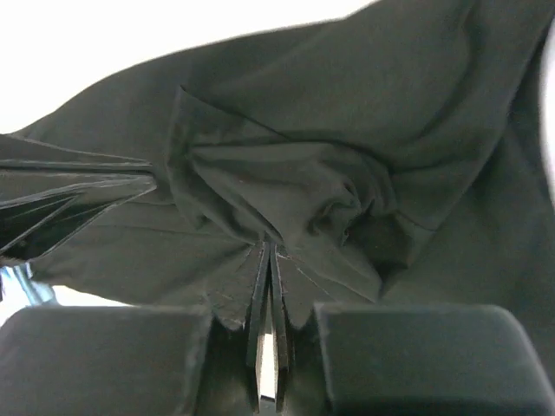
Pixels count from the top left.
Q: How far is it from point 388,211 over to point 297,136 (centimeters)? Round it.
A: approx. 7 cm
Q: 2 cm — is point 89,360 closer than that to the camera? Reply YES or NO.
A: NO
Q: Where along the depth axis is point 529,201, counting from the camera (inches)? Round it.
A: approx. 6 in
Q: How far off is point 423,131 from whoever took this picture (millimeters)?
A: approx. 176 mm
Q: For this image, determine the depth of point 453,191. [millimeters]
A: approx. 177 mm
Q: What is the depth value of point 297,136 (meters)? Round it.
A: approx. 0.22 m
